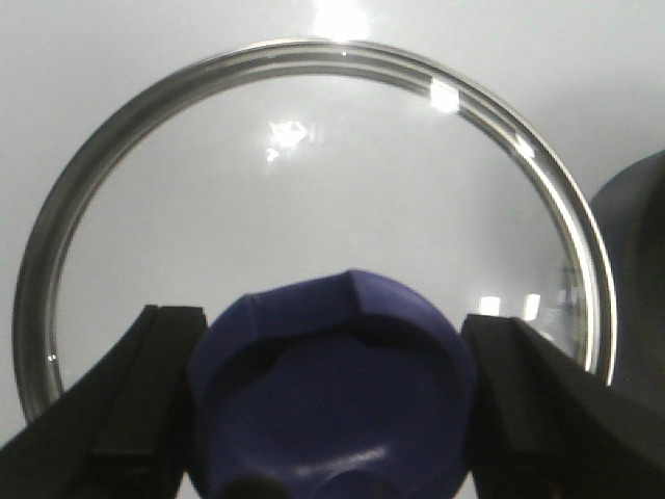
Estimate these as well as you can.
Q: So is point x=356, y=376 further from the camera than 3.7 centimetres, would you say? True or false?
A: True.
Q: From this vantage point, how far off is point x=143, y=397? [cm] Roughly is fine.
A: The depth is 8 centimetres.
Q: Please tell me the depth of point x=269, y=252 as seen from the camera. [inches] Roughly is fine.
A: The depth is 12 inches.
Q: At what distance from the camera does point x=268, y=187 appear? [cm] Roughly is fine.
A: Point x=268, y=187 sits about 32 centimetres away.
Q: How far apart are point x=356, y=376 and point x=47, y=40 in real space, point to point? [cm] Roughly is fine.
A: Somewhere around 35 centimetres.
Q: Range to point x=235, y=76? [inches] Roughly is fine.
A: 6 inches.
